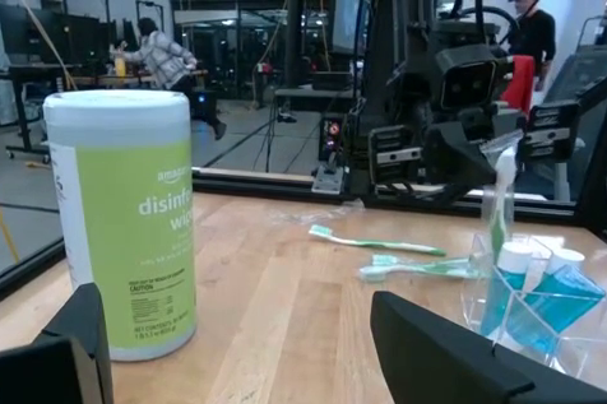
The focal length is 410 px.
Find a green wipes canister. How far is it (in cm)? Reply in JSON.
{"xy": [117, 129], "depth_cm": 27.1}
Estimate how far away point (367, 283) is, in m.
0.480
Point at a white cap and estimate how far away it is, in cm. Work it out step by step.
Position in the image: (515, 254)
Edges: (501, 253), (530, 261)
Span in the image = sqrt((530 - 501)^2 + (261 - 253)^2) = 30 px
Real span ≈ 2.3 cm
Depth = focal length * real span / span in the image = 410 * 2.3 / 30 = 31.4 cm
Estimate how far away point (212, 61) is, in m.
4.702
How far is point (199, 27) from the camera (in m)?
4.594
